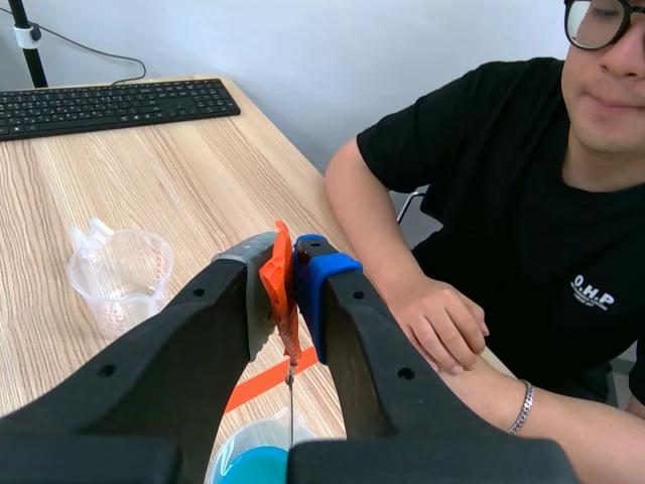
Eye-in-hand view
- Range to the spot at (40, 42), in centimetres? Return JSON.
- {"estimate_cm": 86.1}
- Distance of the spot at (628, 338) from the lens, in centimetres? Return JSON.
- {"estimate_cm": 50.6}
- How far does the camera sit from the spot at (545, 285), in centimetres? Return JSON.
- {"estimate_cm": 54.5}
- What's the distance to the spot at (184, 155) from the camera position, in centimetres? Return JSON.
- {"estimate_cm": 65.2}
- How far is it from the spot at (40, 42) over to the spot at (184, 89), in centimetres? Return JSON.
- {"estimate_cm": 39.8}
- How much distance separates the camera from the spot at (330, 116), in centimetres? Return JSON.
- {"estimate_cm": 91.1}
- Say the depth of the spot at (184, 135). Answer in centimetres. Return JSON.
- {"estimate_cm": 68.8}
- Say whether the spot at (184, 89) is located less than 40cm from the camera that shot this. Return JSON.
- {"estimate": false}
